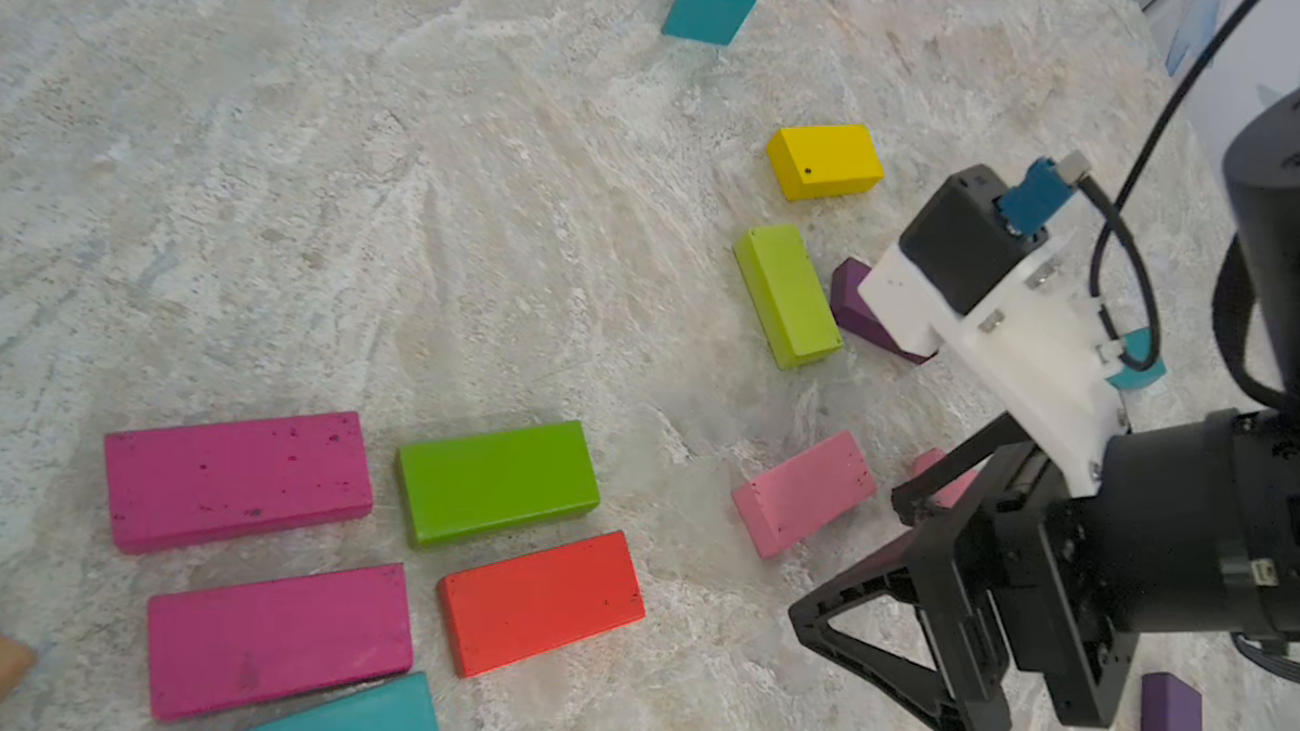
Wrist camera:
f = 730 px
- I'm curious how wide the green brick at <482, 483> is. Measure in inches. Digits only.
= 1.1
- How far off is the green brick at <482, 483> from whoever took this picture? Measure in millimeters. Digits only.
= 234
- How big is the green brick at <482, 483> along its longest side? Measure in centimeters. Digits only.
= 5.8
